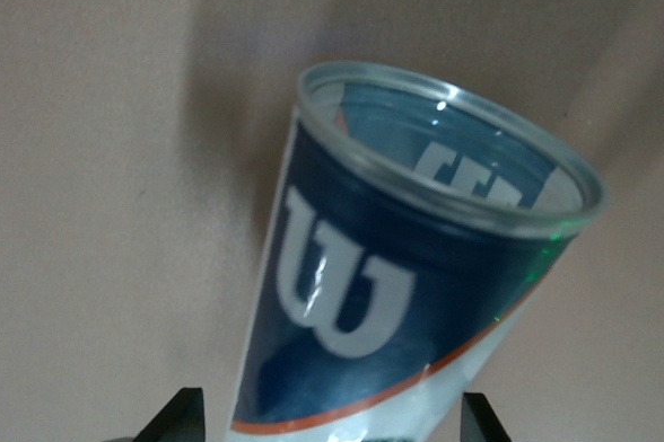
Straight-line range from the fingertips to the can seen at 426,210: 10.8 centimeters.
